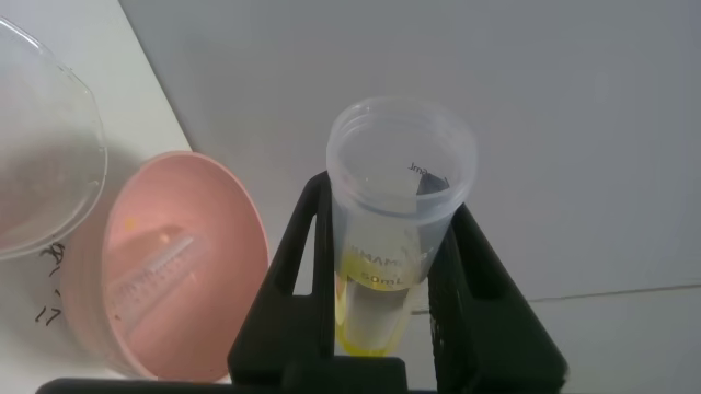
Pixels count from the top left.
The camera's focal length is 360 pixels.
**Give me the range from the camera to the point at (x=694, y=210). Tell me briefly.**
It's about 296 mm away.

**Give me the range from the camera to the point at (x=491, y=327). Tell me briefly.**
It's about 70 mm away.

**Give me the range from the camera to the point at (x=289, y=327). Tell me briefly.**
It's about 70 mm away.

